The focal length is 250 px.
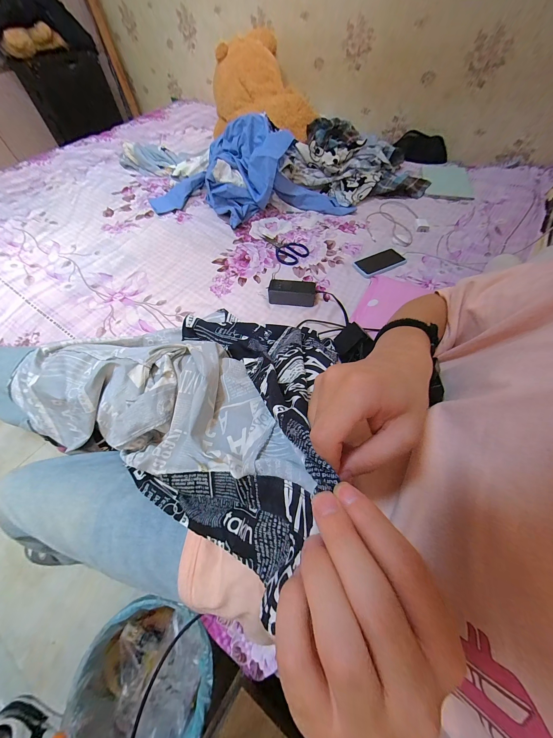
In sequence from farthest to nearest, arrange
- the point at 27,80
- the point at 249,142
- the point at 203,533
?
the point at 27,80
the point at 249,142
the point at 203,533

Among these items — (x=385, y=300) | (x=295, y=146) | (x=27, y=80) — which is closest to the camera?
(x=385, y=300)

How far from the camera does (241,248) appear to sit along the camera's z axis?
849 mm

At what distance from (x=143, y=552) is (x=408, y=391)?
37.1cm

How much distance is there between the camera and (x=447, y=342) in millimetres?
336

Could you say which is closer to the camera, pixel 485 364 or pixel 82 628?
pixel 485 364

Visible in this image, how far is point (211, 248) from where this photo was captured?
2.784 ft

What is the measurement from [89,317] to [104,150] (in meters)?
1.134

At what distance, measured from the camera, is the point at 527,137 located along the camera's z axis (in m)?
1.029

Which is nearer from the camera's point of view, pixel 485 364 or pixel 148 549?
pixel 485 364

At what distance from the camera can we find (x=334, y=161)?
0.973m

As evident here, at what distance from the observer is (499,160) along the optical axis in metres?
1.111

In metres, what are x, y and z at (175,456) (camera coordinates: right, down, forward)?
(-0.139, 0.121, 0.344)

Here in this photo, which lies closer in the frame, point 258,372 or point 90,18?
point 258,372

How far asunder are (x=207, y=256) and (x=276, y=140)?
464mm

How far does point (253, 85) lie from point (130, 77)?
1.327 metres

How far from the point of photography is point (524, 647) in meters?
0.134

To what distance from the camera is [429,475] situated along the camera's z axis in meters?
0.228

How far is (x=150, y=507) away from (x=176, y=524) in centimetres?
5.0

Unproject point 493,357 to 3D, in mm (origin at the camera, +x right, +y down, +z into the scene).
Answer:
(221, -12, 252)

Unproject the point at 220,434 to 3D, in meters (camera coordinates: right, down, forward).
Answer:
(-0.078, 0.091, 0.344)

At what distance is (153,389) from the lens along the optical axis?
39.3 cm

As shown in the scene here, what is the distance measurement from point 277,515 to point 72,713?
60.2 cm
